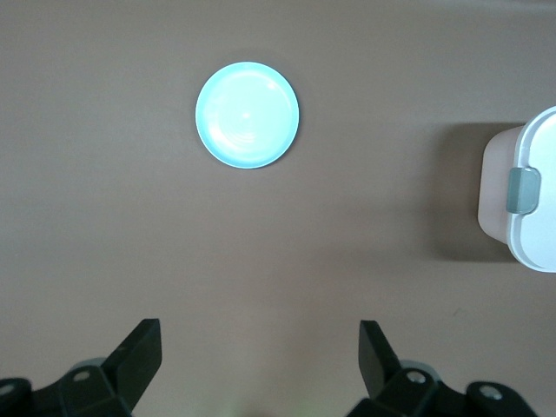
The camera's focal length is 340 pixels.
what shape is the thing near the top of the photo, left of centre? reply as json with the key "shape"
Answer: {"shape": "round"}
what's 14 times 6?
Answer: it's 84
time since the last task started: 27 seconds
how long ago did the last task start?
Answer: 27 seconds ago
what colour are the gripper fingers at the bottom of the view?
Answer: they're black.
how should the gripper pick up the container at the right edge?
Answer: grip it gently by its sides and keep it level so the lid stays on.
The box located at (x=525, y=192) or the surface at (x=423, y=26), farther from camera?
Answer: the surface at (x=423, y=26)
